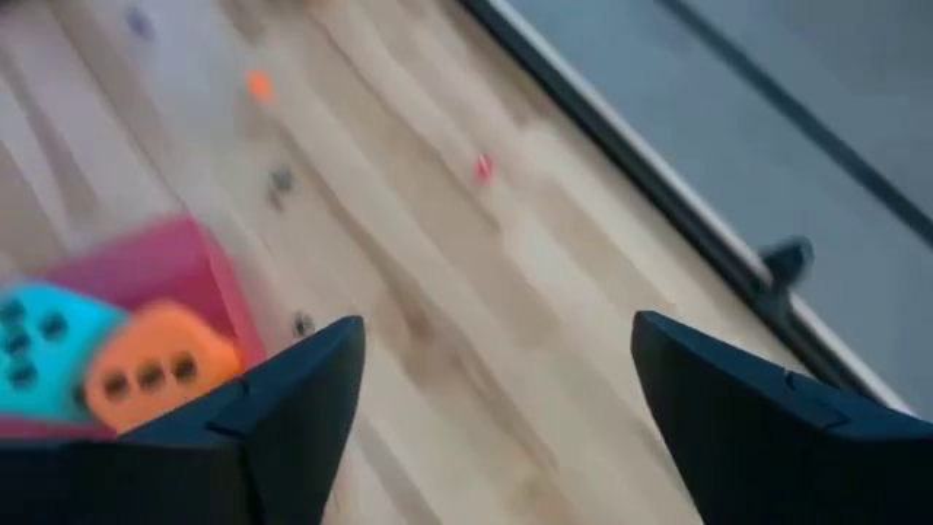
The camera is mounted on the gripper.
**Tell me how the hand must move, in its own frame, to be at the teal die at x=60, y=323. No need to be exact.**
It's 0.28 m left, 0.10 m down and 0.19 m forward in the gripper's frame.

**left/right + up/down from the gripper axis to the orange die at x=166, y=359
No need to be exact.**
Move 0.21 m left and 0.12 m down.

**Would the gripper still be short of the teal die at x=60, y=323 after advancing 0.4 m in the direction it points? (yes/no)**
no

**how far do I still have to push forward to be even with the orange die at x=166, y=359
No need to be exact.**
0.17 m along the approach axis.

